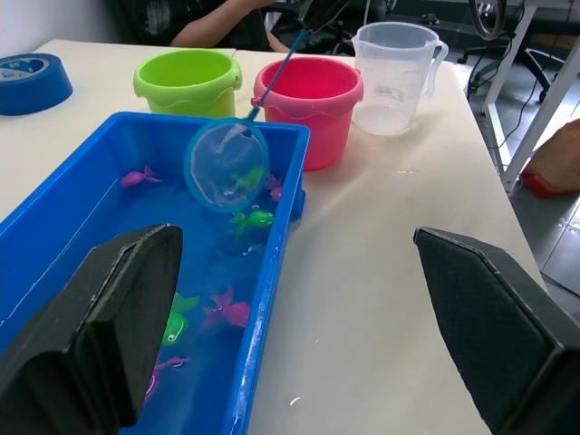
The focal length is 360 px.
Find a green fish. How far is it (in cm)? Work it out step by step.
Location: (179, 326)
Edge pixels: (173, 343), (186, 298)
Span in the image = √((186 - 173)² + (343 - 298)²) = 47 px
Real span ≈ 3.5 cm
Depth = focal length · real span / span in the image = 360 · 3.5 / 47 = 26.8 cm
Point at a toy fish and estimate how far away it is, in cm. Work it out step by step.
Location: (133, 177)
Edge pixels: (121, 179), (154, 174)
Span in the image = √((154 - 121)² + (179 - 174)²) = 33 px
Real span ≈ 3.4 cm
Depth = focal length · real span / span in the image = 360 · 3.4 / 33 = 37.1 cm
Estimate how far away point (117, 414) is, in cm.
6.5
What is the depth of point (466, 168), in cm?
43.5
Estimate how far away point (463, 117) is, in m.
0.53
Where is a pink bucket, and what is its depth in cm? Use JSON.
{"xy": [324, 101], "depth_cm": 35.5}
